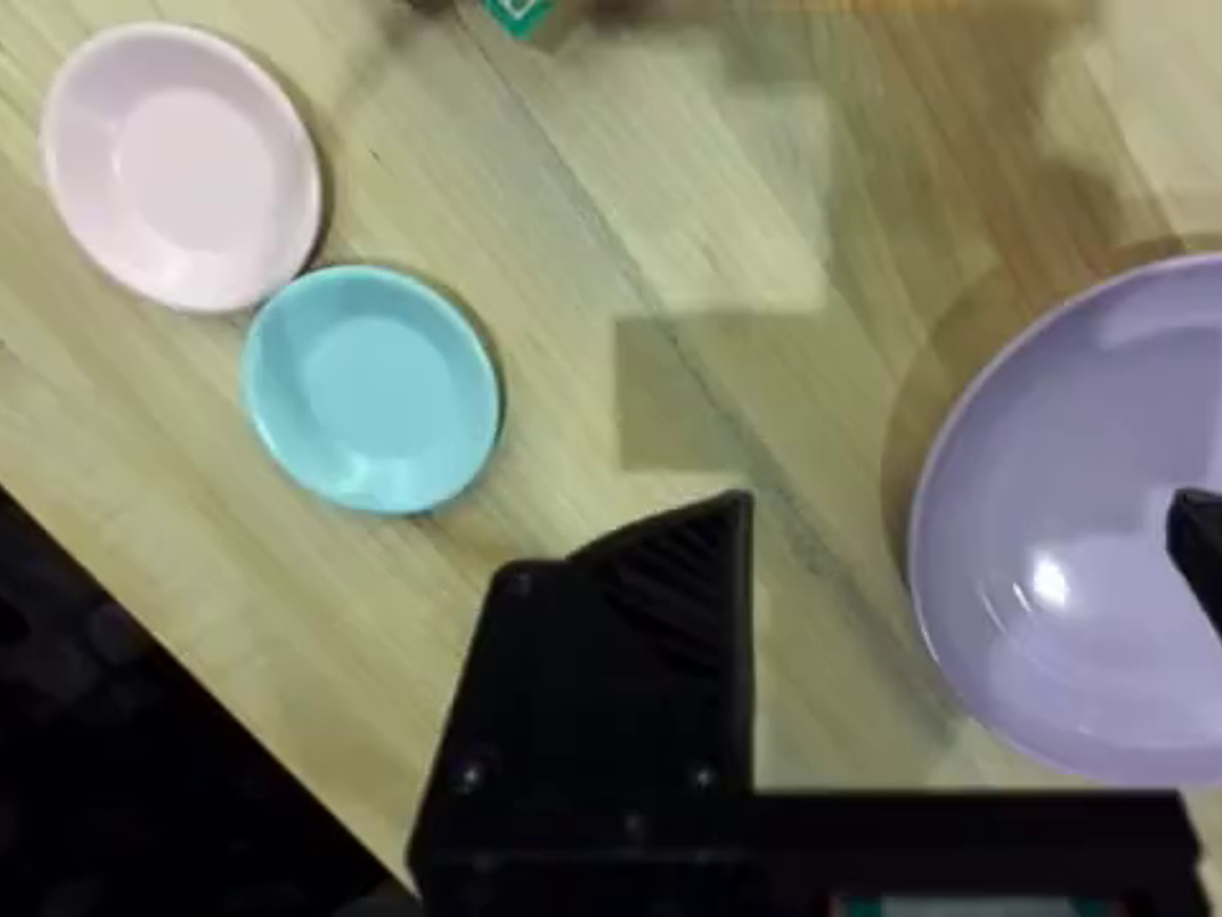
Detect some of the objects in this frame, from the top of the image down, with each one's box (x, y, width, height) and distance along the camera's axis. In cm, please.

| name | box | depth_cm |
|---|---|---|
| pink small plate | [41, 23, 280, 290] | 28.5 |
| turquoise small plate | [242, 267, 260, 248] | 29.9 |

